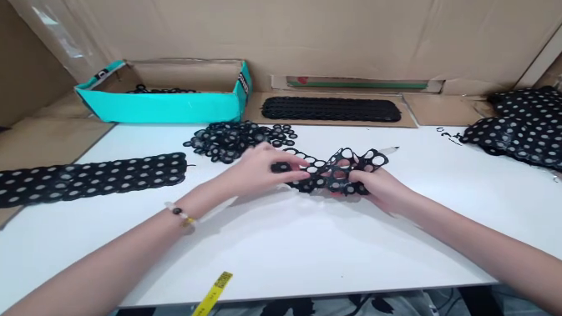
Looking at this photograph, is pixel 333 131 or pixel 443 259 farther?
pixel 333 131

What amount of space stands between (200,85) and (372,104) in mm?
439

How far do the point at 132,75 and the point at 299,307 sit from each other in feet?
2.384

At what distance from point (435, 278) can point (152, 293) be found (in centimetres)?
32.3

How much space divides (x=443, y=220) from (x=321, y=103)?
17.31 inches

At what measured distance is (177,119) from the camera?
58.7cm

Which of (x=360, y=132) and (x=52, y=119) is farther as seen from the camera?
(x=52, y=119)

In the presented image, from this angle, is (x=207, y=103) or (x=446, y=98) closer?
(x=207, y=103)

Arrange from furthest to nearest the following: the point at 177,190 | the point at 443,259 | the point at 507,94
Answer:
the point at 507,94 > the point at 177,190 > the point at 443,259

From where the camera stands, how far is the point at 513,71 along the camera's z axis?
0.601m

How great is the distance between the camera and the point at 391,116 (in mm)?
586

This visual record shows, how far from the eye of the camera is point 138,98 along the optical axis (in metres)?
0.551

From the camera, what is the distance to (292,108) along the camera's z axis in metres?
0.617

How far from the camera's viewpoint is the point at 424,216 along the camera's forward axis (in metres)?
0.323

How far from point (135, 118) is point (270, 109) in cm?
27.2

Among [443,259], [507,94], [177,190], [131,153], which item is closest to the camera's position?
[443,259]

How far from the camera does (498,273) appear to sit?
283 millimetres

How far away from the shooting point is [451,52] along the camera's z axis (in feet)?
1.904

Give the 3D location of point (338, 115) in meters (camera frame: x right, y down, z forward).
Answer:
(0.133, -0.129, 0.596)

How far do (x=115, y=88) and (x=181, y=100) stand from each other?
23.6 centimetres

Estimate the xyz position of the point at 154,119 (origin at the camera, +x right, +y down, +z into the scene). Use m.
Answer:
(-0.251, -0.106, 0.593)

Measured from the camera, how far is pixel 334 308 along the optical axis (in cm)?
35.6

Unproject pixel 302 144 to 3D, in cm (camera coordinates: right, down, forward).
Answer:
(4.6, -3.6, 53.7)
